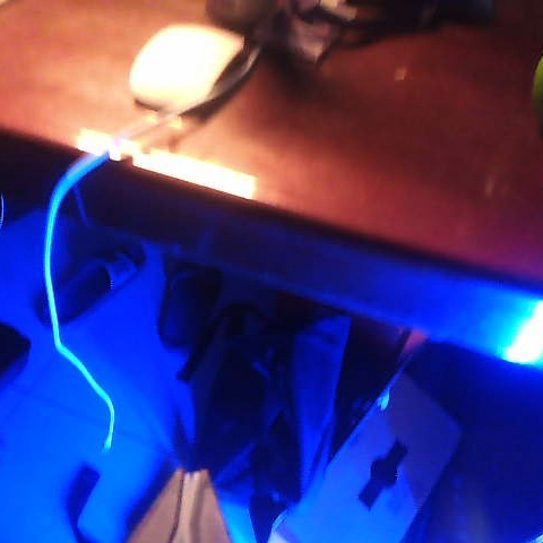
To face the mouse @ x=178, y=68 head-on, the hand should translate 3.7 cm left and 3.1 cm up.
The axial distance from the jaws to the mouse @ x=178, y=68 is 30.9 cm.
